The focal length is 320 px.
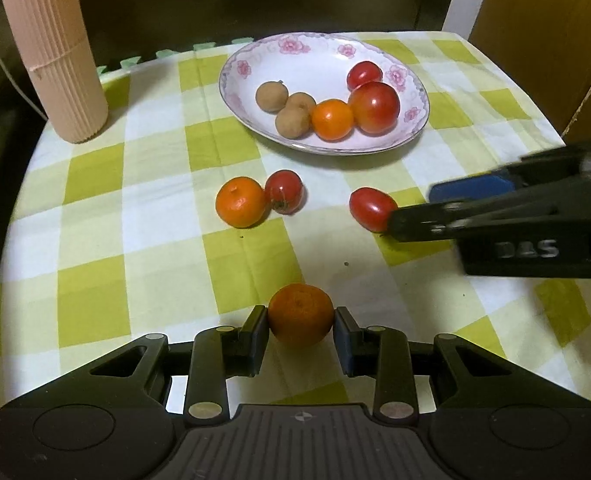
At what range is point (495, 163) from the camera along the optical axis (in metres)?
0.263

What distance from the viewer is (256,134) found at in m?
0.256

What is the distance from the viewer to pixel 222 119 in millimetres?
263

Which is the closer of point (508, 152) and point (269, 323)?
point (269, 323)

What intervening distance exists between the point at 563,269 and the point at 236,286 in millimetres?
169

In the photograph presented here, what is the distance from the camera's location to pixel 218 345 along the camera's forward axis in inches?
3.68

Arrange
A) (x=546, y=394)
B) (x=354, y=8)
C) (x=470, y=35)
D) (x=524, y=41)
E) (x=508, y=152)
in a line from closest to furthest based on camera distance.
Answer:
(x=546, y=394), (x=508, y=152), (x=354, y=8), (x=524, y=41), (x=470, y=35)

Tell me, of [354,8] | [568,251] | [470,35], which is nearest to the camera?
[568,251]

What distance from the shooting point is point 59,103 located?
19.6 cm

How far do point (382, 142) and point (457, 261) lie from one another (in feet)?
0.360

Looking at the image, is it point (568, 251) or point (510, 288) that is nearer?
point (568, 251)

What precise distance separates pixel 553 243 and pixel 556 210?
1.2 centimetres

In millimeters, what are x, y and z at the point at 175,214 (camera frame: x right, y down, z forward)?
(-83, -18, 214)

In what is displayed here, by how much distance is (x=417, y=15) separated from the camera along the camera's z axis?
344mm

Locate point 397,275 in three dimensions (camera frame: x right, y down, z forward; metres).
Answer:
(0.067, 0.024, 0.204)

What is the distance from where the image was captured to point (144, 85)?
28.5cm

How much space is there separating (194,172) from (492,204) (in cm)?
19.9

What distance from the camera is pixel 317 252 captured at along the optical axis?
0.209 meters

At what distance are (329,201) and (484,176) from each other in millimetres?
108

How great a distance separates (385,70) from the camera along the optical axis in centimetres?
28.5

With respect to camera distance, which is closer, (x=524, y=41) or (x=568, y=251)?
(x=568, y=251)

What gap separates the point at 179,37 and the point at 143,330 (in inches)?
12.83

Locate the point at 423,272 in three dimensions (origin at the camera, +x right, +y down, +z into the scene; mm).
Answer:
(86, 22, 206)
